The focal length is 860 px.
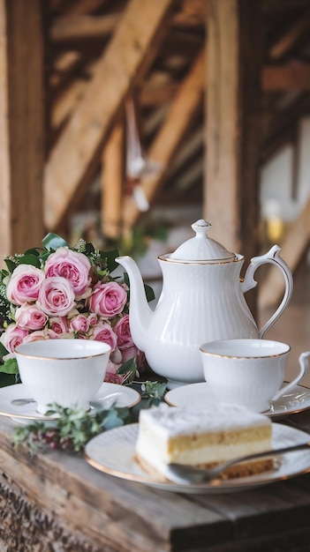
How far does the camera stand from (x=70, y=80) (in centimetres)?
685

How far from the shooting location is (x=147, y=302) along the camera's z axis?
4.50 ft

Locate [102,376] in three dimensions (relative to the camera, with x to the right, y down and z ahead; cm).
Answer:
(-7, 13, 115)

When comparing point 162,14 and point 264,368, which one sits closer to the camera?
point 264,368

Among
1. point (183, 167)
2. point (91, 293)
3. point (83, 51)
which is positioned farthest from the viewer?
point (183, 167)

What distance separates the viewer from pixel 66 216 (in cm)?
350

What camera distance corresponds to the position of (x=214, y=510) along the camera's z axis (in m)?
0.88

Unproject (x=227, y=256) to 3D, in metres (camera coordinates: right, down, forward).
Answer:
(0.11, -0.03, 1.30)

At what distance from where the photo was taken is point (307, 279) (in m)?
7.12

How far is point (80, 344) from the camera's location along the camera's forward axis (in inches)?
47.6

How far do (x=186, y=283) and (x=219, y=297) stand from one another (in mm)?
53

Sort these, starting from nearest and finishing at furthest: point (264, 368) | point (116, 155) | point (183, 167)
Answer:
1. point (264, 368)
2. point (116, 155)
3. point (183, 167)

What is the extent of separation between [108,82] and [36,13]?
40 centimetres

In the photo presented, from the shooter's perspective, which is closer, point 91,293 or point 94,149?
point 91,293

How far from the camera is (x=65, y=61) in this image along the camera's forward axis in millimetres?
6262

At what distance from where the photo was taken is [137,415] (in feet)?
3.88

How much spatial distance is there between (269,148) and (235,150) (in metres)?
7.02

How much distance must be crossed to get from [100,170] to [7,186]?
6173 mm

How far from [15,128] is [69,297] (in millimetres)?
1703

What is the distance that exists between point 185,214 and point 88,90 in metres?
6.84

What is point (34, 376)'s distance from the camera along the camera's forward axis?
1121 millimetres

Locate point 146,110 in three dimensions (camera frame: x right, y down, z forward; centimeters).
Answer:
(-9, -164, 849)
